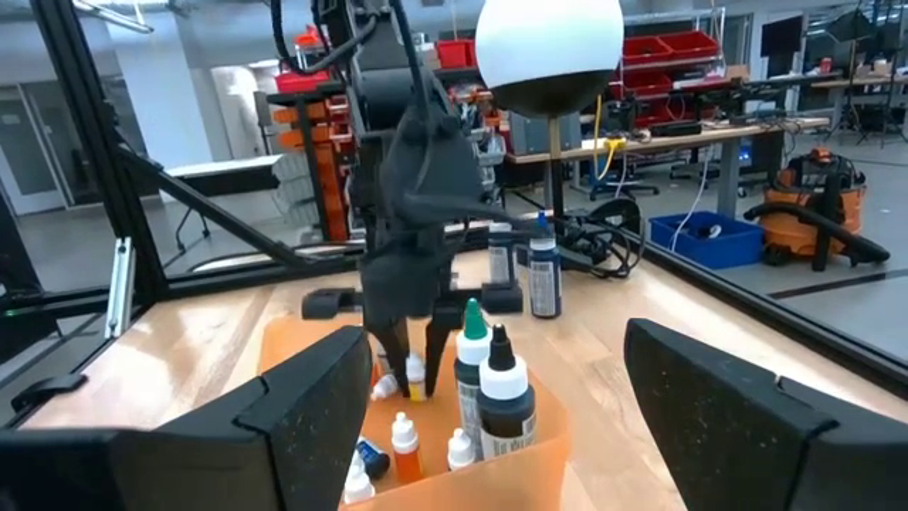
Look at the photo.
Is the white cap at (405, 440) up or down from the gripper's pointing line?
It's down.
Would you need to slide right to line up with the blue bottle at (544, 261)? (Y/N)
Y
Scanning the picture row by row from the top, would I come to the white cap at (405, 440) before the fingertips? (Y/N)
N.
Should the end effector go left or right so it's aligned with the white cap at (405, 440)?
I'm going with left.
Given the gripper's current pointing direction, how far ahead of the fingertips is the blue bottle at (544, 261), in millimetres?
That'd be 364 millimetres.
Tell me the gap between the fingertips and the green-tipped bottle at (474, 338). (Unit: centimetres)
16.8 centimetres, roughly.
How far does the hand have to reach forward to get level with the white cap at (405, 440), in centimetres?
The white cap at (405, 440): 14.0 centimetres.
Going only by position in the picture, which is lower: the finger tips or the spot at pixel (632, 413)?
The spot at pixel (632, 413) is lower in the picture.
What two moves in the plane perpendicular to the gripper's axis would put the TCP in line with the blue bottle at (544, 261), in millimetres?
You'd move 83 millimetres right and 122 millimetres down.
